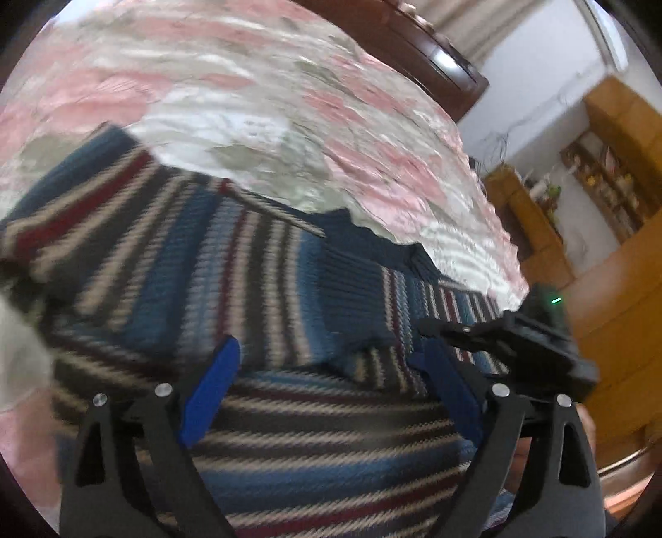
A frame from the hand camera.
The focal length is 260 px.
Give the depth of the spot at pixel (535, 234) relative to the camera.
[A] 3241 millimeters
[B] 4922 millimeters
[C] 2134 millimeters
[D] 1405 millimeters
D
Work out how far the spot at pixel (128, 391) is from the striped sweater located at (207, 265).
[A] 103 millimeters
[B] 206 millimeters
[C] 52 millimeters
A
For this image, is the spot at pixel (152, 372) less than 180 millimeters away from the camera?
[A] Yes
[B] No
A
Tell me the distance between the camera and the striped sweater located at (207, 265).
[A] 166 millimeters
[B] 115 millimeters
A
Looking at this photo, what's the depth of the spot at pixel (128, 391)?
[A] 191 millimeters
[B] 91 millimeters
B
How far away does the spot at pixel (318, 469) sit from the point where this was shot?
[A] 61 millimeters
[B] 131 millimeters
B
